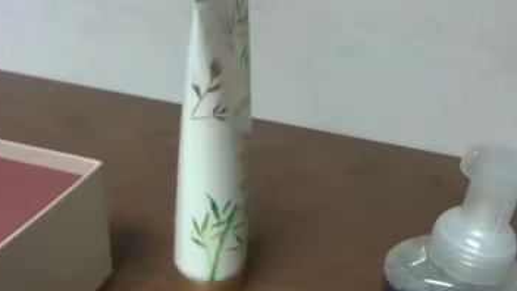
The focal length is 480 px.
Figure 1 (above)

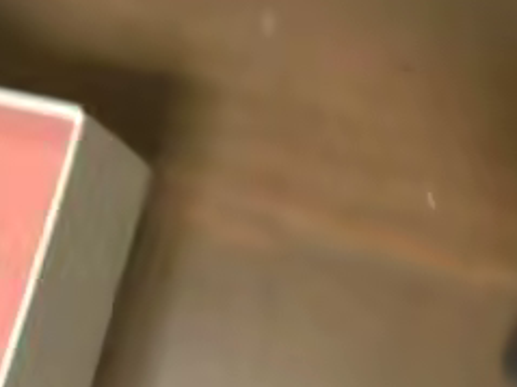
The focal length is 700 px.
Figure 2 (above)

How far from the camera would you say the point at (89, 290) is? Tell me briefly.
12.2 inches, roughly.
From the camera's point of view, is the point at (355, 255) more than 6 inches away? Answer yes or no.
yes
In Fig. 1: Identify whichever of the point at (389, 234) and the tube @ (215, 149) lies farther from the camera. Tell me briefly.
Farther: the point at (389, 234)
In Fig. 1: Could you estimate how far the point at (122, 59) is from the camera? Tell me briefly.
Around 25.5 inches.
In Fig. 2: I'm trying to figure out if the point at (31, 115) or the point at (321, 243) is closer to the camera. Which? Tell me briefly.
The point at (31, 115) is closer.
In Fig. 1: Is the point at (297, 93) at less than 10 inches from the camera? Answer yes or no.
no
